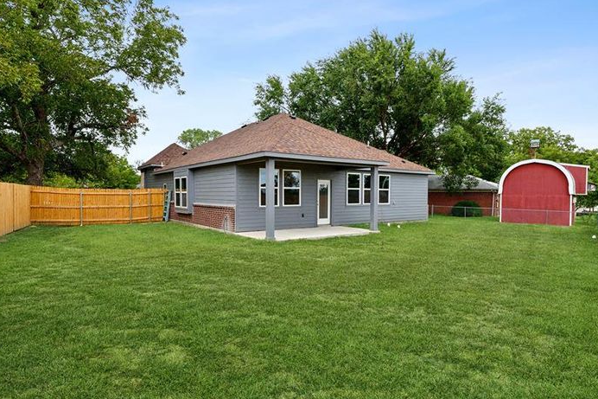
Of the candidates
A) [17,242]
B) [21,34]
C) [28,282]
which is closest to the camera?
[28,282]

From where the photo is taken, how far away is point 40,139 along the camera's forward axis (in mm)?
19221

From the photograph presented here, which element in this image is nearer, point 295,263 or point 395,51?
point 295,263

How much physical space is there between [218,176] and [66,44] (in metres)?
11.7

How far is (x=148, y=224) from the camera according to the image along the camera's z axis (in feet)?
51.2

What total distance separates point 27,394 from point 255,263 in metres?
4.92

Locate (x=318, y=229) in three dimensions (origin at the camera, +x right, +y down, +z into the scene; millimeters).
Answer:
(710, 1076, 13337)

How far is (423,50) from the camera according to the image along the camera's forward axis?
2493 cm

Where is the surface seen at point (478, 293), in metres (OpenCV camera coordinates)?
(2.55, 1.34, 5.26)

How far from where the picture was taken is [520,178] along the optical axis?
61.2 feet

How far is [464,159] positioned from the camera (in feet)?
77.2

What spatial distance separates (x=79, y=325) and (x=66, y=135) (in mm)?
21062

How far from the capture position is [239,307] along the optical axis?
182 inches

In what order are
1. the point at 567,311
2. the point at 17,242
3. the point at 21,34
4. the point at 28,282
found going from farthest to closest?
the point at 21,34 → the point at 17,242 → the point at 28,282 → the point at 567,311

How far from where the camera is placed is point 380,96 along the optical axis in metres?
23.9

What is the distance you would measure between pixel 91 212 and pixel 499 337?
16429 millimetres

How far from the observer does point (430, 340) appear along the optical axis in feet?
11.7

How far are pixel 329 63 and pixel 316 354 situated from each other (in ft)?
90.7

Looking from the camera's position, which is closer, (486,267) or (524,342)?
(524,342)

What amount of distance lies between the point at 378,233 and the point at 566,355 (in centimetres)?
931

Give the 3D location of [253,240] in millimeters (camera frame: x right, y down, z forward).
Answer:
(-1287, 1167, 10826)

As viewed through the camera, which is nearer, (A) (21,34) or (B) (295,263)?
(B) (295,263)

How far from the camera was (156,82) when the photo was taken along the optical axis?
21.9 meters
